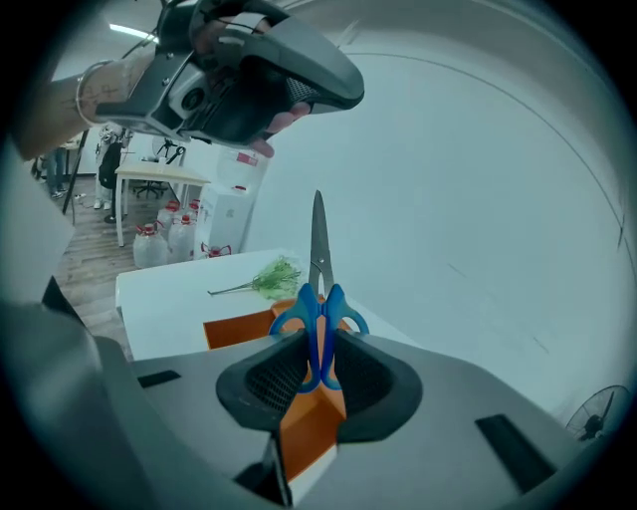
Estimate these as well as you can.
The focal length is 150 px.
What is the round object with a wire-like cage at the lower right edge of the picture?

It looks like an electric fan.

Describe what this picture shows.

A gripper holds a pair of blue-handled scissors over a white table with an orange object and a green sprig on it, while a person's hand holds another device at the upper left.

Which has the larger distance to the camera, the spot at pixel (238, 330) or the spot at pixel (279, 143)?

The spot at pixel (279, 143).

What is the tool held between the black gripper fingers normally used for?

Cutting things such as paper.

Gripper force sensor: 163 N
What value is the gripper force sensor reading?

163 N

